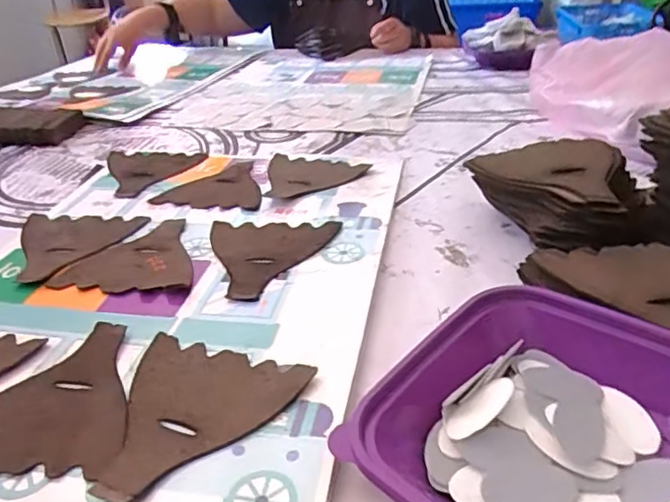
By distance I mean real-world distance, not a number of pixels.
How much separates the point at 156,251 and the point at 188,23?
1185 mm

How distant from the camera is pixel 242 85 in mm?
1029

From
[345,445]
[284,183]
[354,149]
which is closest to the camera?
[345,445]

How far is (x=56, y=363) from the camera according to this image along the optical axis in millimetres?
414

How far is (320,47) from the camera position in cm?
120.6

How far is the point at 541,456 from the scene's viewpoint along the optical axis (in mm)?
312

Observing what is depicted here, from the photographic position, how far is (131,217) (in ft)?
1.975

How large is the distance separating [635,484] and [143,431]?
0.932 ft

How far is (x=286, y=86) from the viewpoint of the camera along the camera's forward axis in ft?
3.361

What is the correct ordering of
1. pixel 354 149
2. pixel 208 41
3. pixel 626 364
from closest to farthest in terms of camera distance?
pixel 626 364, pixel 354 149, pixel 208 41

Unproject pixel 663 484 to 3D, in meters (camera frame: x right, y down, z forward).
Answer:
(0.172, 0.123, 0.296)

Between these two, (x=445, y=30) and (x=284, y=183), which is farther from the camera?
(x=445, y=30)

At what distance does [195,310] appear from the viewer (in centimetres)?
45.8

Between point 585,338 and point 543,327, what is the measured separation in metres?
0.027

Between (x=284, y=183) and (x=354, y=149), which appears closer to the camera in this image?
(x=284, y=183)

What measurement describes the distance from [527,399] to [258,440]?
0.543 feet

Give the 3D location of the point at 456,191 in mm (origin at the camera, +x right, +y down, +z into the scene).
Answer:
(137, -68, 629)

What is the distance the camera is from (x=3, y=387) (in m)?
0.392

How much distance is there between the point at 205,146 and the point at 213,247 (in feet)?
0.939

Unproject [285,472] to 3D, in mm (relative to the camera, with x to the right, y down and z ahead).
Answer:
(-29, 128, 323)

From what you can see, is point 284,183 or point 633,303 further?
point 284,183

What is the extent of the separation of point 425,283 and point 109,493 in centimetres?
29.0

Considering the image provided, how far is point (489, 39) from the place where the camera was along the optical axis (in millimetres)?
1052
